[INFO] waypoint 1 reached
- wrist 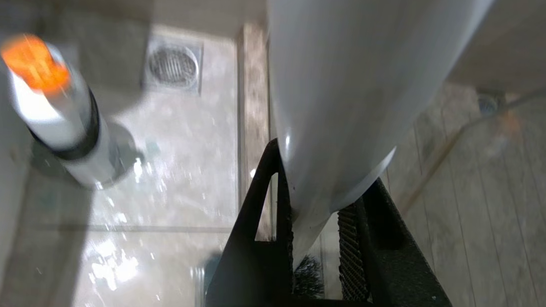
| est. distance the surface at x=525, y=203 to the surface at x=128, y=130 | 0.835 metres. |
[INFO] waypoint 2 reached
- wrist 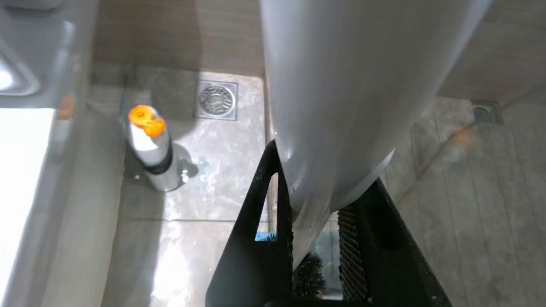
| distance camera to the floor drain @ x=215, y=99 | 0.785 metres. |
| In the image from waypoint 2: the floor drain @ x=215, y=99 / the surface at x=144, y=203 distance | 0.290 metres. |
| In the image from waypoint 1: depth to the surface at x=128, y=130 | 0.526 metres. |
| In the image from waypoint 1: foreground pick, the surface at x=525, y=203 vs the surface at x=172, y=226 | The surface at x=172, y=226. |
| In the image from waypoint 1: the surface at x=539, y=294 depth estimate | 0.630 metres. |
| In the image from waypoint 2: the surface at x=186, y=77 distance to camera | 0.788 metres. |
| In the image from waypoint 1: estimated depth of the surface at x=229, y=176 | 0.554 metres. |
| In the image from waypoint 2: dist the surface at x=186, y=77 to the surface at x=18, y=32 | 0.549 metres. |
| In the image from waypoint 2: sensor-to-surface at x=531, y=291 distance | 0.726 metres. |
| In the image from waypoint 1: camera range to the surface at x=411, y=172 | 0.641 metres. |
